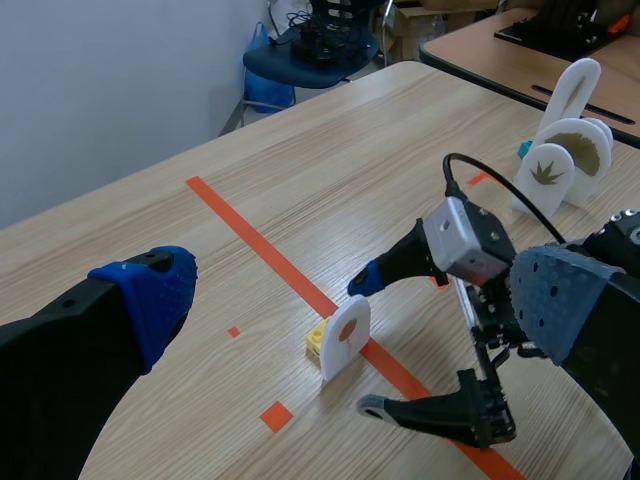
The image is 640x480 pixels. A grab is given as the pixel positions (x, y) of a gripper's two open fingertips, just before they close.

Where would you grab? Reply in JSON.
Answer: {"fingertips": [[310, 316], [376, 346]]}

